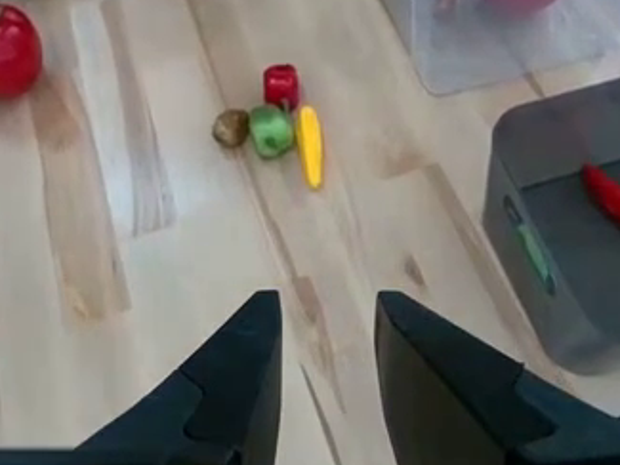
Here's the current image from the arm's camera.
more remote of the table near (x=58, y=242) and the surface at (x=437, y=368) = table near (x=58, y=242)
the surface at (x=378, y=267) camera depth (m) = 0.387
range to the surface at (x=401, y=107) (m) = 0.445
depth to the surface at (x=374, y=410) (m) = 0.347
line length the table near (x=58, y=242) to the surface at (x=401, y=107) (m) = 0.255
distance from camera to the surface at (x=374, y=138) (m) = 0.433
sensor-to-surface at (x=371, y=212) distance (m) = 0.406
